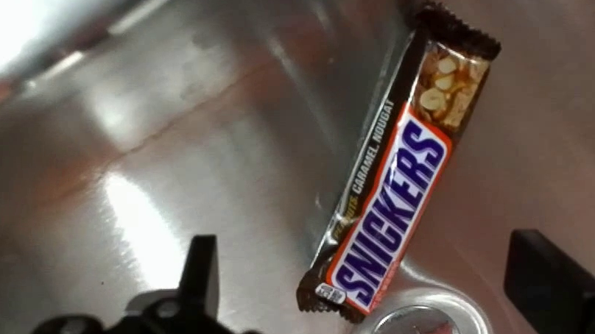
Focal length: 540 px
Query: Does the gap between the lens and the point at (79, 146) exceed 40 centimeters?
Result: no
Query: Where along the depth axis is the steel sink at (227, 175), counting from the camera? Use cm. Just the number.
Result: 22.4
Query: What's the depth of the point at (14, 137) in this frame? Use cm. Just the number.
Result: 21.4
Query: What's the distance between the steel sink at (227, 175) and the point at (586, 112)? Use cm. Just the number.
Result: 14.7
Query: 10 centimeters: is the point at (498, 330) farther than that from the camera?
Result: yes
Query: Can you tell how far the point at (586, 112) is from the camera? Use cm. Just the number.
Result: 22.4
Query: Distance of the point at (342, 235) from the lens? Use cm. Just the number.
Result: 21.5
